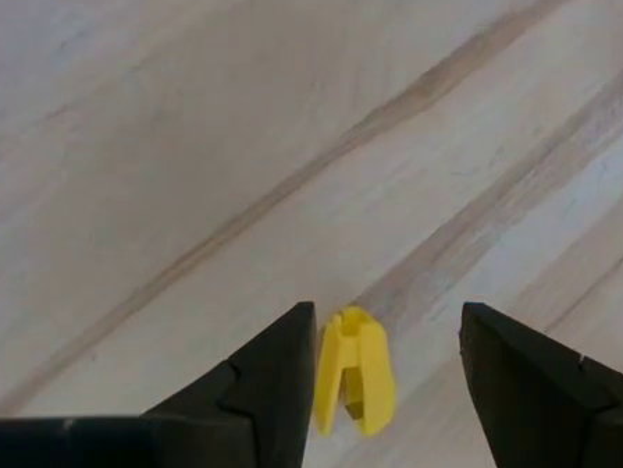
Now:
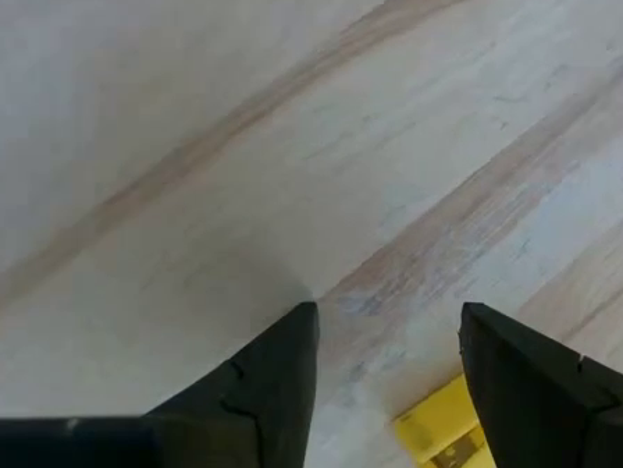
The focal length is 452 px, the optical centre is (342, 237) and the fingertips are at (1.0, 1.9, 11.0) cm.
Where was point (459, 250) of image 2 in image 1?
[432, 284]
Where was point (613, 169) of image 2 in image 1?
[551, 217]
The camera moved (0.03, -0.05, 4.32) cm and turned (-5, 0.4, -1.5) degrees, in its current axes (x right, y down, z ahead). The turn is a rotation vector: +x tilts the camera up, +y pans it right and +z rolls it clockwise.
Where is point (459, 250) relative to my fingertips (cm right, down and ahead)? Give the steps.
In image 1: (432, 284)
Lens distortion: small
Corrected for the turn = (432, 284) rotated by (5, -0.4, 1.5) degrees = (428, 247)
Parallax in x = 428 - 459 = -31 px
Pixels from centre = 428 - 342 = 86 px
Depth = (focal length * move right - pixels from centre * move ahead) / parallax = (452 * 0.03 - 86 * 4.32) / (-31) = (13.56 - 371.52) / (-31) = -357.96 / (-31) = 11.5 cm
Right of the camera = (x - centre x) * depth / focal length = (459 - 342) * 11.5 / 452 = 3.0 cm
Down from the camera = (y - centre y) * depth / focal length = (250 - 237) * 11.5 / 452 = 0.3 cm
Offset = (right, down, depth) - fingertips = (3.0, 0.3, 11.5) - (1.0, 1.9, 11.0) = (2.0, -1.6, 0.5) cm
Is that point where the fingertips would close? maybe
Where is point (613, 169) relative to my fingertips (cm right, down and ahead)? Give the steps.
In image 1: (551, 217)
Lens distortion: small
Corrected for the turn = (551, 217) rotated by (5, -0.4, 1.5) degrees = (550, 183)
Parallax in x = 550 - 613 = -63 px
Pixels from centre = 550 - 342 = 208 px
Depth = (focal length * move right - pixels from centre * move ahead) / parallax = (452 * 0.03 - 208 * 4.32) / (-63) = (13.56 - 898.56) / (-63) = -885 / (-63) = 14.0 cm
Right of the camera = (x - centre x) * depth / focal length = (613 - 342) * 14.0 / 452 = 8.4 cm
Down from the camera = (y - centre y) * depth / focal length = (169 - 237) * 14.0 / 452 = -2.1 cm
Offset = (right, down, depth) - fingertips = (8.4, -2.1, 14.0) - (1.0, 1.9, 11.0) = (7.4, -4.0, 3.0) cm
Is that point where the fingertips would close? no
